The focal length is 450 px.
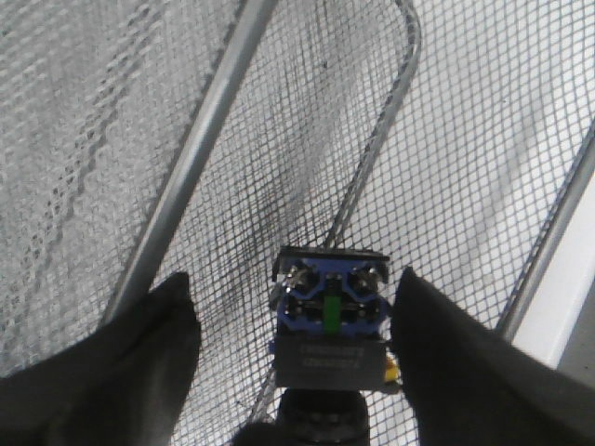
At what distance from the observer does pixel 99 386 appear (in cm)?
7.0

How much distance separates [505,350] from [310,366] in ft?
0.198

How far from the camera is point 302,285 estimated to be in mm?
129

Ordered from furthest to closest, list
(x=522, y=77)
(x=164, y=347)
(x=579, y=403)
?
(x=522, y=77) > (x=164, y=347) > (x=579, y=403)

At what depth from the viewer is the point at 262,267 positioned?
248 mm

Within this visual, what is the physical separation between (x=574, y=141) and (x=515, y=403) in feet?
0.691

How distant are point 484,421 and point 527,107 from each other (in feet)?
0.672

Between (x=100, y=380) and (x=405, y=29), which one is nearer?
(x=100, y=380)

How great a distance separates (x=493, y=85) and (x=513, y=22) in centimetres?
3.4

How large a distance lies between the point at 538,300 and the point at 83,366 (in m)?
0.228

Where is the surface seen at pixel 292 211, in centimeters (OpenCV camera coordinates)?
(-0.3, 0.5, 24.9)

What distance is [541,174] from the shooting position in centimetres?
23.8

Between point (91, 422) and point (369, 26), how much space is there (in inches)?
9.21

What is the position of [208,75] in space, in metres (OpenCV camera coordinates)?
(-0.019, -0.027, 0.098)

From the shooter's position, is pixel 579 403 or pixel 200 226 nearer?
pixel 579 403

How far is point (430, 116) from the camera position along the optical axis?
0.805 ft

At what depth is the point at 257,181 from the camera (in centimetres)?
24.6

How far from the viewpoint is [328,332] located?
129 millimetres

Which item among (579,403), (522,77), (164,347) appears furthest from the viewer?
(522,77)

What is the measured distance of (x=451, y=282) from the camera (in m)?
0.241

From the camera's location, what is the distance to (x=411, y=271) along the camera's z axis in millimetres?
119

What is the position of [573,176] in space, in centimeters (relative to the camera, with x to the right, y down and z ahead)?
(8.9, -0.9, 14.9)

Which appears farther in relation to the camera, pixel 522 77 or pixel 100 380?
pixel 522 77
